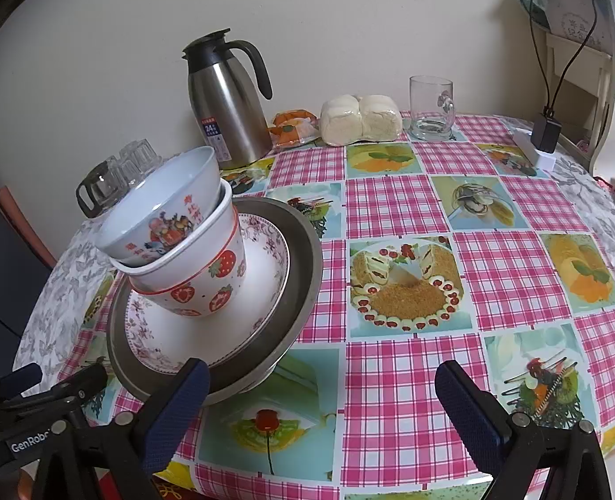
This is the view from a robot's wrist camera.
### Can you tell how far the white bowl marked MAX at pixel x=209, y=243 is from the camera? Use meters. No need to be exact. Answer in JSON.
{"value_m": 0.18}

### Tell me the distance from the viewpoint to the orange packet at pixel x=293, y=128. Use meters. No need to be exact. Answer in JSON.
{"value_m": 0.48}

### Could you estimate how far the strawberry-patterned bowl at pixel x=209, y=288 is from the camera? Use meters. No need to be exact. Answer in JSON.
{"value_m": 0.20}

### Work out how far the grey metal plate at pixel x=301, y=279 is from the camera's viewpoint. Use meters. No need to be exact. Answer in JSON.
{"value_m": 0.21}

